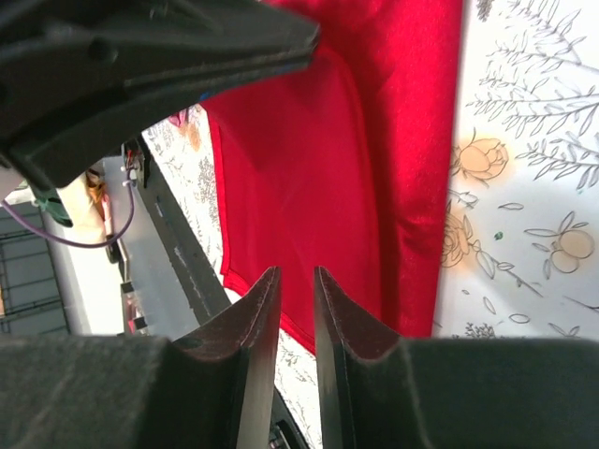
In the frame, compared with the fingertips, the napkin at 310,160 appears higher.
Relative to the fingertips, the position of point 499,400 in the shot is lower.
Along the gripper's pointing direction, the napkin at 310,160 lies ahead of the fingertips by 3.5 in.
